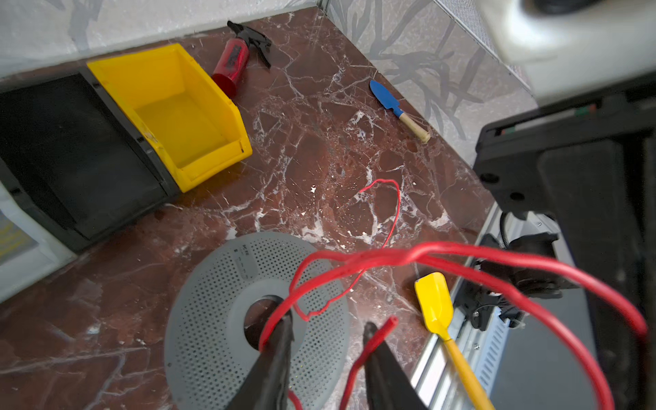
Edge to edge, how wide is the yellow bin? (in m)
0.125 m
